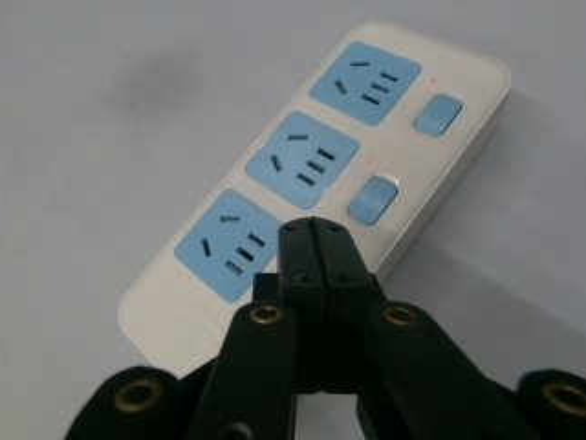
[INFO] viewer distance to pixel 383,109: 15.5 cm.
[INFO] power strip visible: True.
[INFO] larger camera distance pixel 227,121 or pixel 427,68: Pixel 227,121.
